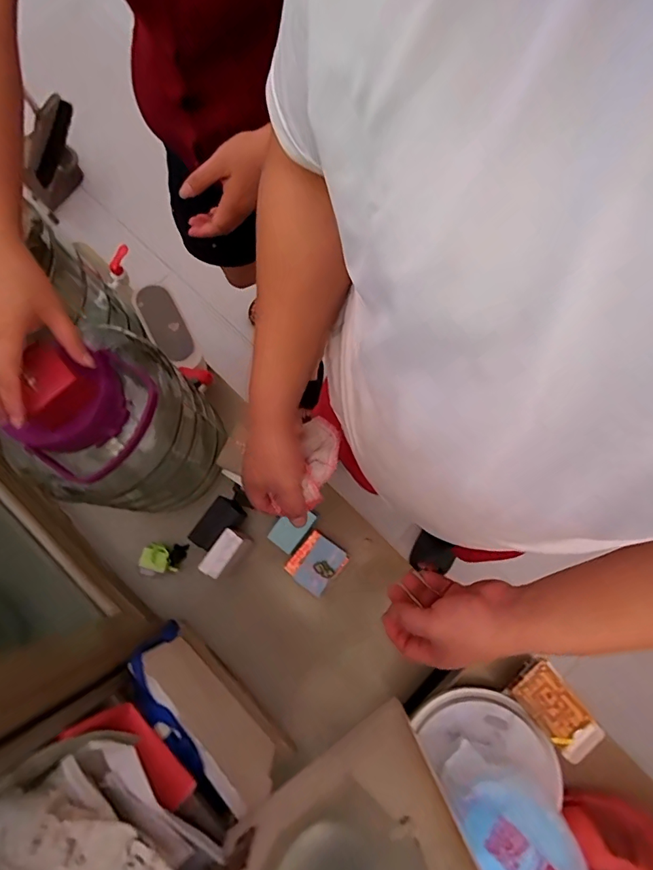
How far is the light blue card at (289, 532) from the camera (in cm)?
73.5
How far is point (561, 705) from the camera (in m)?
0.557
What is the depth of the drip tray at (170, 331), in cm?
78.7
